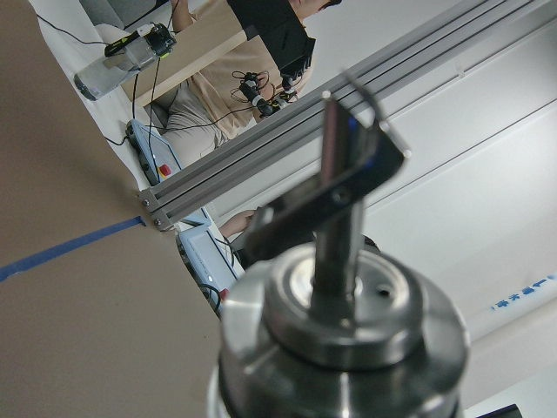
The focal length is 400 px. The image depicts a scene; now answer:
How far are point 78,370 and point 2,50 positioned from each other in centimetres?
38.4

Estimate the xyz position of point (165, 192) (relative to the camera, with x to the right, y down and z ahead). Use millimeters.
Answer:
(-164, -22, 584)

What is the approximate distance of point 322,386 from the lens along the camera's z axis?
132mm

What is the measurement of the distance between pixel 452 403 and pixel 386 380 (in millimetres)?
22

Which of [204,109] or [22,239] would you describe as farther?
[204,109]

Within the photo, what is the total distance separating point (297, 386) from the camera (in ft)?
0.435

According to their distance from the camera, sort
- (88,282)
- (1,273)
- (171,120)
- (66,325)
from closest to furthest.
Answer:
(1,273) → (66,325) → (88,282) → (171,120)

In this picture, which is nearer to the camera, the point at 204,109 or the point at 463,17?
the point at 463,17

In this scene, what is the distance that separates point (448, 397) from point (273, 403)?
5.7cm

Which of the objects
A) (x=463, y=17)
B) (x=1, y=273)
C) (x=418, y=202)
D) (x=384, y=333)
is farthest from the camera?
(x=418, y=202)

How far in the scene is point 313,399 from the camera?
128 mm

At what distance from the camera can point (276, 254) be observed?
0.519ft

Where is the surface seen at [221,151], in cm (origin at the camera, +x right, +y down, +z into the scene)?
(-8.2, -7.9, 57.4)

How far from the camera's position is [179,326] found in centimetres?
50.4

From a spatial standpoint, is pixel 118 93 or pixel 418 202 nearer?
pixel 118 93

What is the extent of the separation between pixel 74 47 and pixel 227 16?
42.9 centimetres

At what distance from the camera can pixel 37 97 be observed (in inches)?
19.14

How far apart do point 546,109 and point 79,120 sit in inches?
108.68

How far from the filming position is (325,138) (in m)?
0.145

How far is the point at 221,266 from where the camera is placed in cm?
104.3

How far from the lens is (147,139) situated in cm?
104.5

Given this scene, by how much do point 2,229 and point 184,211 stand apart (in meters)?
0.279

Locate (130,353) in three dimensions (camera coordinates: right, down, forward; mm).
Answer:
(-143, 141, 388)
